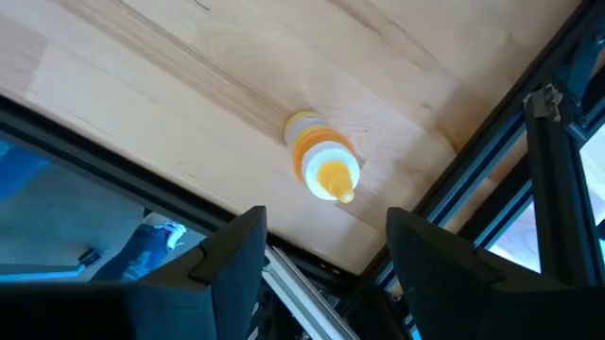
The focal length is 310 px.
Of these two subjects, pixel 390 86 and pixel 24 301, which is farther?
pixel 390 86

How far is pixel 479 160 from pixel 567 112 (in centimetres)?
6.3

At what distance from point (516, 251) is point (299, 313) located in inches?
8.37

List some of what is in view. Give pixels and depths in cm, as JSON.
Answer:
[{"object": "orange-capped bottle", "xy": [319, 165], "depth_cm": 14.9}]

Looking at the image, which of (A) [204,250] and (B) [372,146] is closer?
(A) [204,250]

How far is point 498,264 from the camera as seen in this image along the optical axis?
65mm

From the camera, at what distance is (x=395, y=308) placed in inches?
10.72

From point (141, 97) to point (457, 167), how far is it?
254 mm

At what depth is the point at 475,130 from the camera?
0.259m

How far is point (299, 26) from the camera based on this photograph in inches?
8.45

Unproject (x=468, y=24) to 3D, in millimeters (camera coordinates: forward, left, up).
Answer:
(228, -126, 108)

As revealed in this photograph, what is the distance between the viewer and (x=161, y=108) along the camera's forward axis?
22.2 centimetres

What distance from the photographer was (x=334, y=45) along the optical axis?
22.2cm

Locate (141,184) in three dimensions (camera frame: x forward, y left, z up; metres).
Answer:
(0.237, 0.124, -0.013)

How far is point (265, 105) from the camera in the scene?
0.755ft

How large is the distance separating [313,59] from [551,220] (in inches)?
7.06

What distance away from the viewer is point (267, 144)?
24.1 centimetres
